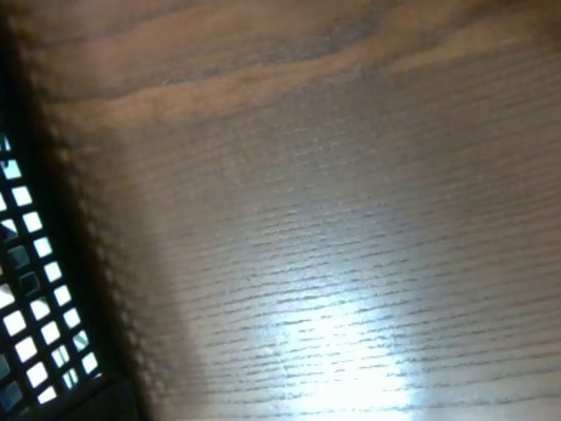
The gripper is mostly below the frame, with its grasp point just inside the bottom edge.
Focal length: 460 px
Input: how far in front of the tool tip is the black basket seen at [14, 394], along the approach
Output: Roughly 2.7 inches.
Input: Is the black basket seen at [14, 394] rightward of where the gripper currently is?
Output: No
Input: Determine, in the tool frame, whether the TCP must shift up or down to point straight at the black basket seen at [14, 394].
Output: Down.
